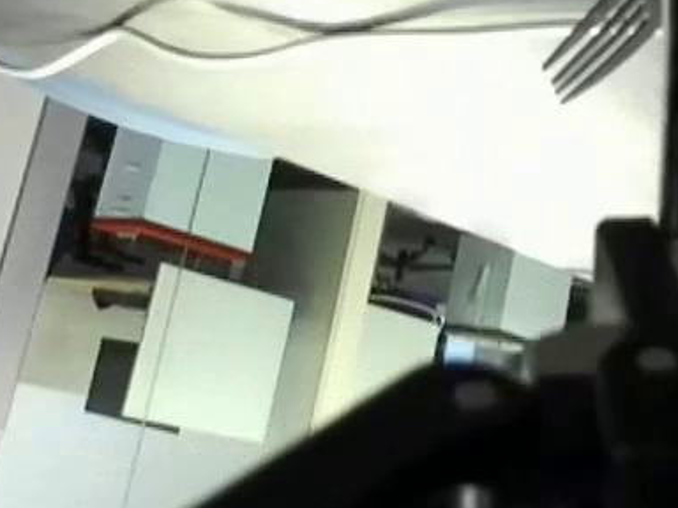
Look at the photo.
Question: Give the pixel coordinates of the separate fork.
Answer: (606,34)

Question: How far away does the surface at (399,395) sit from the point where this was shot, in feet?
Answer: 0.4

